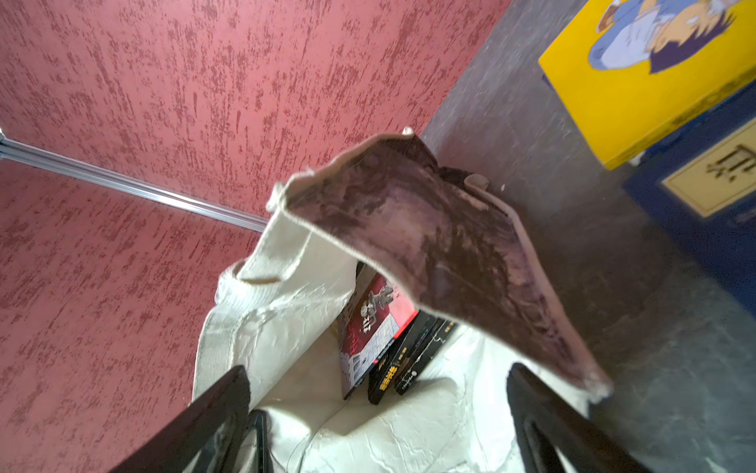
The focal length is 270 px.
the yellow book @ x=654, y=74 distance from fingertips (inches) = 10.2
